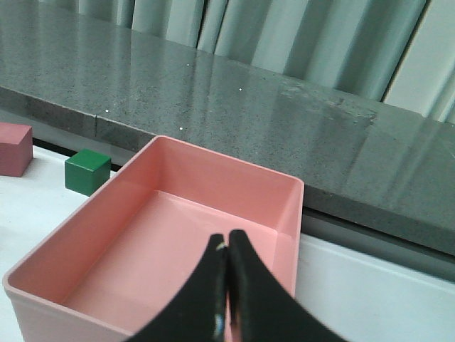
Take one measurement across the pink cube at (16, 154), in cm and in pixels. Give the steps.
Real size ≈ 8.3 cm
Edge pixels: (16, 124), (16, 176)
Size in pixels = 176 - 124 = 52 px
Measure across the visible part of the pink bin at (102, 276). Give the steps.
Real size ≈ 35.6 cm
Edge pixels: (6, 275), (302, 194)
Size in pixels = sqrt((302 - 6)^2 + (275 - 194)^2) = 307 px
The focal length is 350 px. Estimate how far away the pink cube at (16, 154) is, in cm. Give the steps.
Depth = focal length * real size / size in pixels = 350 * 8.3 / 52 = 55.9 cm
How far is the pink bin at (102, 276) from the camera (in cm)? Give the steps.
Depth = focal length * real size / size in pixels = 350 * 35.6 / 307 = 40.6 cm
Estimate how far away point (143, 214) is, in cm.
51.6
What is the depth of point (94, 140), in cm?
58.1
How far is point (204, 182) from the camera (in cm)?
54.7
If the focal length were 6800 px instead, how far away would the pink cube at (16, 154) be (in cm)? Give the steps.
Depth = focal length * real size / size in pixels = 6800 * 8.3 / 52 = 1085.4 cm
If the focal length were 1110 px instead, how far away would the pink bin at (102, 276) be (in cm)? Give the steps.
Depth = focal length * real size / size in pixels = 1110 * 35.6 / 307 = 128.7 cm
